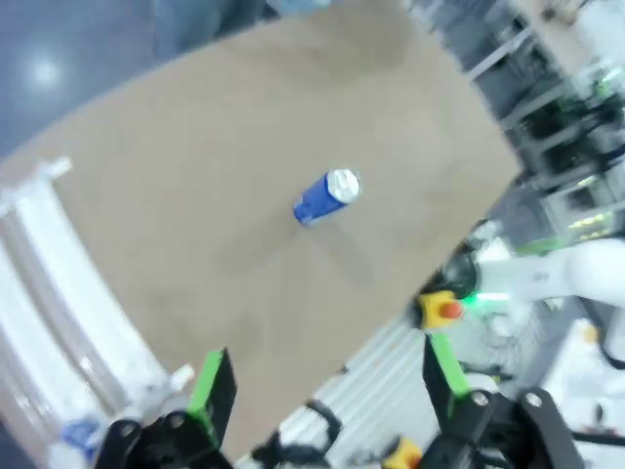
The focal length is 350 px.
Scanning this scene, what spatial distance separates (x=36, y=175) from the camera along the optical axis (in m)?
0.406

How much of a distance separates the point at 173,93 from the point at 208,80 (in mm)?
66

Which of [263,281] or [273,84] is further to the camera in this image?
[273,84]

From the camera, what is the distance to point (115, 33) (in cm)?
133.1

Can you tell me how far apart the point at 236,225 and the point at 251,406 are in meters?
0.274

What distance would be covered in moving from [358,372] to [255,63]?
646 millimetres

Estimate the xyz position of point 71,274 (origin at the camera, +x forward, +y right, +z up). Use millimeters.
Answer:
(409, -347, -30)

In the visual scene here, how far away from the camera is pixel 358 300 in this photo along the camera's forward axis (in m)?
0.581

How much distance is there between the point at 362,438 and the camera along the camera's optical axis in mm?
689

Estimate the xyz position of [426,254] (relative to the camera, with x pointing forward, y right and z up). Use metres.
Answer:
(0.653, 0.203, -0.003)

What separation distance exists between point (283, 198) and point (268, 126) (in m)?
0.131

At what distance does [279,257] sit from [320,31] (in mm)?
495

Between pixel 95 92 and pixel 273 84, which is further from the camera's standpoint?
pixel 95 92

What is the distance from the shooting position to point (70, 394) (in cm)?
37.5

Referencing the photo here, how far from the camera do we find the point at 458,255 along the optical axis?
2.809 ft

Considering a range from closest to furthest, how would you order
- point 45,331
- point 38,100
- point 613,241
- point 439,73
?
point 45,331 < point 613,241 < point 439,73 < point 38,100

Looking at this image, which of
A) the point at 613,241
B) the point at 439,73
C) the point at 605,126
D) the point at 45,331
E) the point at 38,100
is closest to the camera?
the point at 45,331

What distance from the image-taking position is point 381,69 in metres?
0.693

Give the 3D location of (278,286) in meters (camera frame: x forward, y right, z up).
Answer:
(0.532, -0.062, -0.052)

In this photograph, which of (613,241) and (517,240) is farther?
(517,240)

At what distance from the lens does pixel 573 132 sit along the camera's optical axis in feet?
6.077

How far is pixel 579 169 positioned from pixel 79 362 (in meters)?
2.936

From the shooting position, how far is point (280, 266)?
53.8cm
